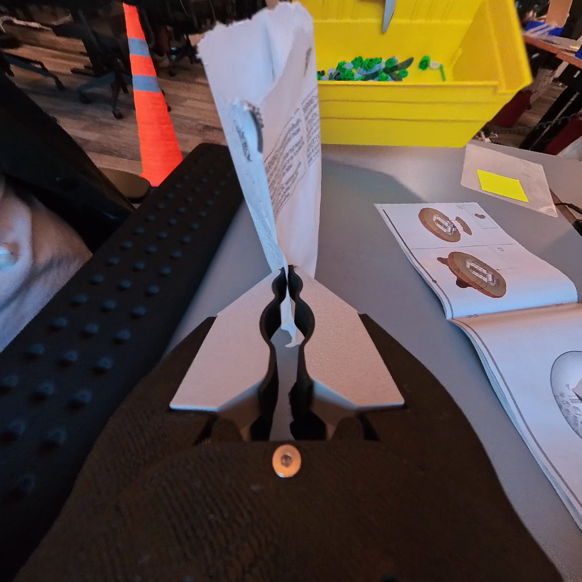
- point <503, 550> z distance from camera: 3.9 cm
- more remote of point <355, 368> and point <323, 138>: point <323, 138>
- closer one (point <391, 242>, point <358, 342>): point <358, 342>
- point-to-point distance point <391, 242>–point <323, 138>: 19.6 cm
- distance point <358, 342> to point <355, 368>: 1.1 cm
- Distance (point <328, 366>, point <503, 550>): 4.6 cm
- point <328, 366> camera depth: 7.5 cm
